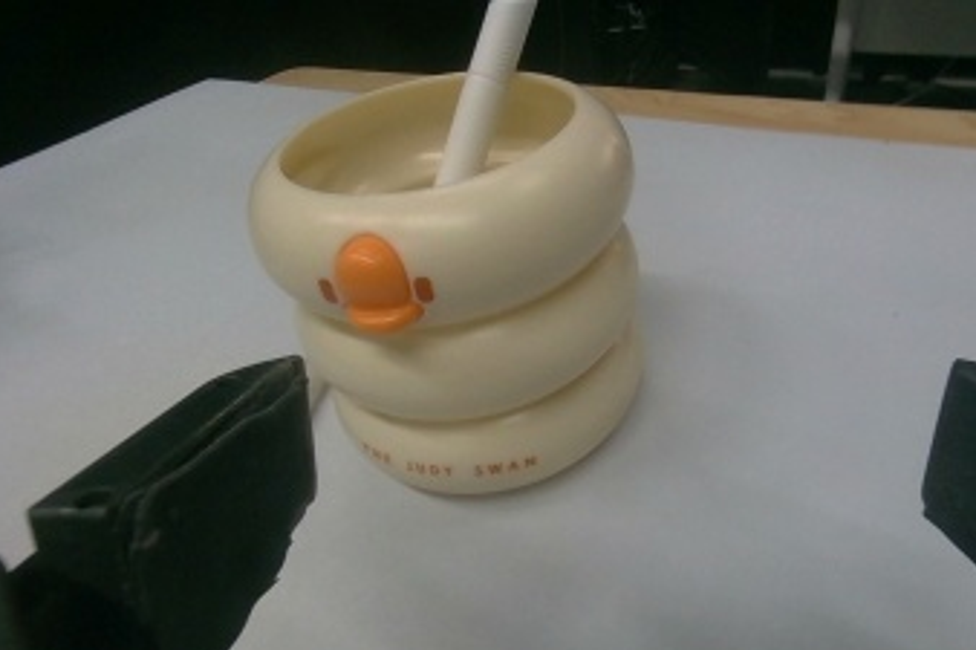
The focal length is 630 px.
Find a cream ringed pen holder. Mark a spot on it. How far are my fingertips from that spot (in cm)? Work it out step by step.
Where the fingertips would meet: pixel (603, 382), depth ≈ 11.2 cm
Cream ringed pen holder: pixel (457, 281), depth ≈ 13.5 cm
Ahead = object depth - fingertip depth = 13.5 - 11.2 = 2.3 cm
Right of the fingertips ≈ -2.9 cm
Down from the fingertips ≈ -2.0 cm
Straight-line distance = sqrt(ahead^2 + right^2 + down^2) = sqrt(2.3^2 + (-2.9)^2 + (-2.0)^2) = 4.2 cm
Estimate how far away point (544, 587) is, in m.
0.169
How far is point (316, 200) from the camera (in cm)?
13.8
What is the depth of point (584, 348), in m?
0.166
